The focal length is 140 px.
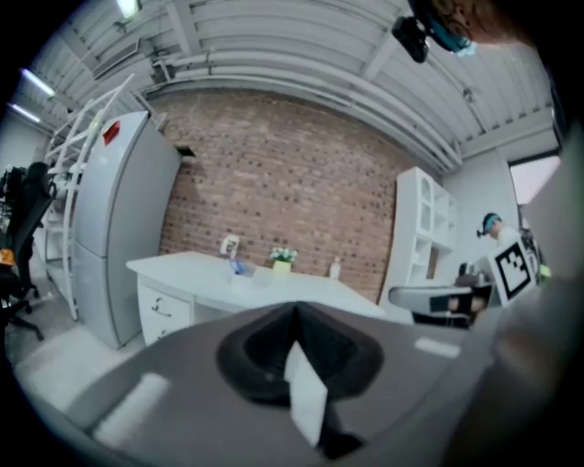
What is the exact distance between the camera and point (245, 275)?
0.571 m

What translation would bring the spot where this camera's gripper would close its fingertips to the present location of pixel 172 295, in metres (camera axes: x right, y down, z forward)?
(-0.472, 0.189, 0.296)

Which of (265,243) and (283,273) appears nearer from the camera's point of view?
(283,273)

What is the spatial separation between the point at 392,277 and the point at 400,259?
186mm

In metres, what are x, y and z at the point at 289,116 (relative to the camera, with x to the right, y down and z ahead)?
(-0.029, -1.155, 1.108)

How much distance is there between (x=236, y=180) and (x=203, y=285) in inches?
33.34

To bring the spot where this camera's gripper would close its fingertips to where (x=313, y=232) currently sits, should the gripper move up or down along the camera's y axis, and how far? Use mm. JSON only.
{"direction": "up", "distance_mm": 66}

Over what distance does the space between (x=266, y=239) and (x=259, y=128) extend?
1.017m

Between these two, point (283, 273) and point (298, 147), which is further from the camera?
point (298, 147)

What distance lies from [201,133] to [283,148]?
2.614 feet

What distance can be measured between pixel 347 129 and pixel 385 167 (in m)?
0.594

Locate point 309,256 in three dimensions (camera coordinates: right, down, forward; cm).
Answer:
(14.0, 18.9, 110.7)

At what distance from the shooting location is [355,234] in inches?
46.49

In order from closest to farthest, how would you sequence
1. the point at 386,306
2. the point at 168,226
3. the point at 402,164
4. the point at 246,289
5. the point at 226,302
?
the point at 226,302, the point at 246,289, the point at 168,226, the point at 386,306, the point at 402,164

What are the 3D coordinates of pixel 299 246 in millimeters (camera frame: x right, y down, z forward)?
(57, 105, 1095)

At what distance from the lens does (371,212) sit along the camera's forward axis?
1.218 meters

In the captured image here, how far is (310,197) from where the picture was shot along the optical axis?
1.119 meters

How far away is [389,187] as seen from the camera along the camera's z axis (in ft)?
4.170

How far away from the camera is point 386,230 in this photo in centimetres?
124.8

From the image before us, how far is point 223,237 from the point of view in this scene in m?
0.999

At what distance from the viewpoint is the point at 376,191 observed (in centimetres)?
123.6

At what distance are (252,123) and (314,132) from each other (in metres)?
0.592

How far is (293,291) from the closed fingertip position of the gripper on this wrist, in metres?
0.585

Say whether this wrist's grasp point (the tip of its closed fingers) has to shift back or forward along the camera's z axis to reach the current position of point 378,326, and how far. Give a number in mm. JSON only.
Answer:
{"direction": "back", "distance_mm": 59}

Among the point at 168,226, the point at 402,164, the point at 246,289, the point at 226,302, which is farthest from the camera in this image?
the point at 402,164

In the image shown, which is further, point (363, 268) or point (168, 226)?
point (363, 268)

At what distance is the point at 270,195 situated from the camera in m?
1.066
